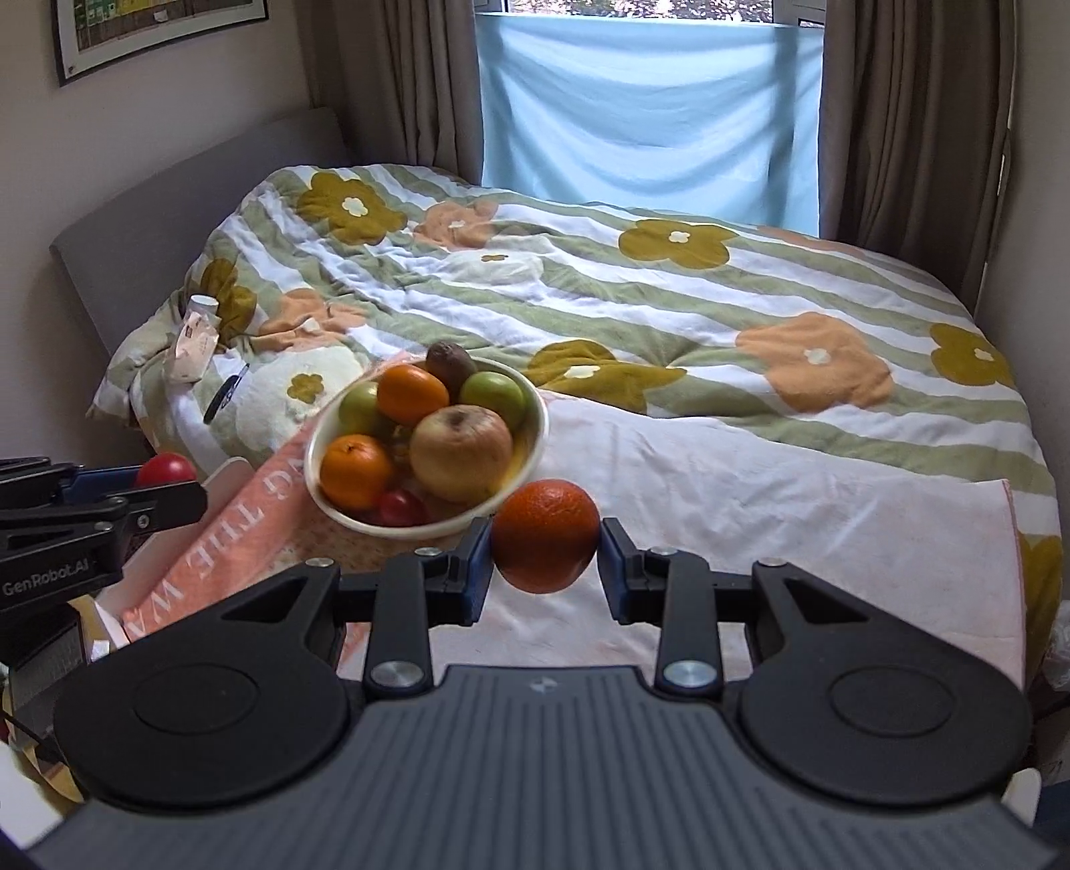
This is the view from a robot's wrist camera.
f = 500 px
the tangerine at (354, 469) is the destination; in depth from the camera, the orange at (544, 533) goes farther
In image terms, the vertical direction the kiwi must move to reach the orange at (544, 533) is down.
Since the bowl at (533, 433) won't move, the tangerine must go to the right in the image to meet it.
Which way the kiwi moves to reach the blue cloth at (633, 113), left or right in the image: right.
